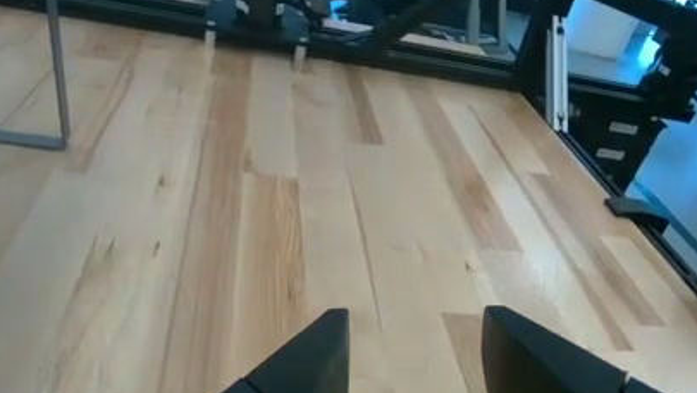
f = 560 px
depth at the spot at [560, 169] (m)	0.586
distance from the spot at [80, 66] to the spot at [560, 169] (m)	0.495
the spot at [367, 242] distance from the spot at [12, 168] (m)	0.253
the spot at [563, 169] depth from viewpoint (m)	0.588
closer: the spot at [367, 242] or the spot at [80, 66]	spot at [367, 242]
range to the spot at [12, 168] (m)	0.397
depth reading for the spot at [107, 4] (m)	0.674
